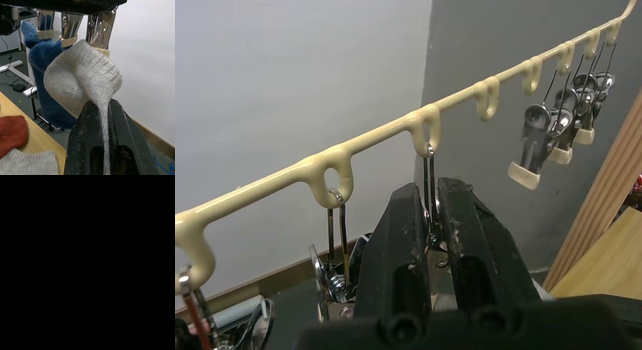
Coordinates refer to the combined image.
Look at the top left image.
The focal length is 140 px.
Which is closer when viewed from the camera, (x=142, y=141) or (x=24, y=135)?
(x=142, y=141)

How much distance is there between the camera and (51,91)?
0.346ft

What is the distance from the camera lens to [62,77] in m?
0.100

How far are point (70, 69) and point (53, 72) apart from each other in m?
0.017

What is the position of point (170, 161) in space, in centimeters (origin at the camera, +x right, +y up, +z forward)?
(53.9, -48.0, 90.8)

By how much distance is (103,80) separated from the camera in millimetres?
78

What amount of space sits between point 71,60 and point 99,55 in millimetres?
22

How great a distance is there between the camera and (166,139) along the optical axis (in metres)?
0.889

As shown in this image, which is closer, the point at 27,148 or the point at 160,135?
the point at 27,148

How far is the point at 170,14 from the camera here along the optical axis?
601 mm

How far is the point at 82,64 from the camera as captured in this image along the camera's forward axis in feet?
0.291

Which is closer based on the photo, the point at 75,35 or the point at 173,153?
the point at 75,35

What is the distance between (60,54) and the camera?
0.337ft

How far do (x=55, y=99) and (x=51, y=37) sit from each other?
81 mm

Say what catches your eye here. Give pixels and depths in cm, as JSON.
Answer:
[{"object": "grey sock", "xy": [82, 78], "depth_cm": 8.7}]

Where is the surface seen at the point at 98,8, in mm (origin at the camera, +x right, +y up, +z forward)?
(6, 41, 73)

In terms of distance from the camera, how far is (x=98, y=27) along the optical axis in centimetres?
8.7

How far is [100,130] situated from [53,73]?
6.0cm
